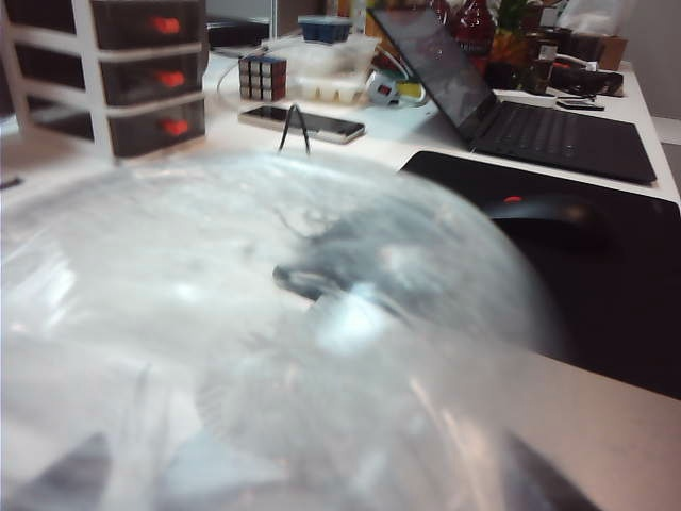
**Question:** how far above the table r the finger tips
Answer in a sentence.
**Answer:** The tips are 3.4 inches up.

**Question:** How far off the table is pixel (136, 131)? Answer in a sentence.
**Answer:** Its height is 1.2 inches.

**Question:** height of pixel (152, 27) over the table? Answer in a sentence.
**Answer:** It's 4.9 inches up.

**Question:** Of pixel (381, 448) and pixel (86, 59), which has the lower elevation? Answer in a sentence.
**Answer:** Pixel (381, 448) is lower.

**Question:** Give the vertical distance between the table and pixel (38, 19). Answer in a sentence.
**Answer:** It's 5.0 inches up.

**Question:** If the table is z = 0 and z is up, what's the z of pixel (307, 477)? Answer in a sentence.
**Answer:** It's 0.0 inches up.

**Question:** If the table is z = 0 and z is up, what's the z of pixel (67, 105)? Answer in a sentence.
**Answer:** Its height is 1.9 inches.

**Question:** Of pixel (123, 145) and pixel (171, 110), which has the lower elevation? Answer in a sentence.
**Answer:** Pixel (123, 145) is lower.

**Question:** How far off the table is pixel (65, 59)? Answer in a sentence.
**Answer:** Its height is 3.7 inches.

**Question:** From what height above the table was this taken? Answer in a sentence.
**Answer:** The camera is at 6.5 inches.

